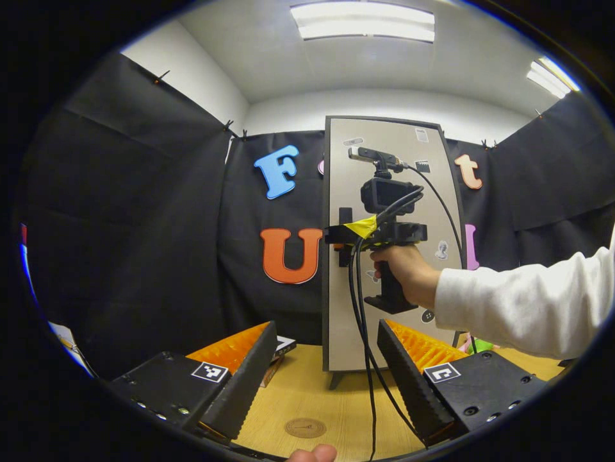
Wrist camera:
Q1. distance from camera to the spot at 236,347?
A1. Maybe 10.4 cm.

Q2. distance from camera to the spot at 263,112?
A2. Maybe 174.5 cm.

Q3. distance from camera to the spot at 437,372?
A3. Maybe 5.7 cm.

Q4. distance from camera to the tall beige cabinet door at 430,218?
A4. Maybe 44.7 cm.

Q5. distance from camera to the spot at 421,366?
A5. Maybe 7.2 cm.

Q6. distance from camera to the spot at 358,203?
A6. Maybe 48.5 cm.

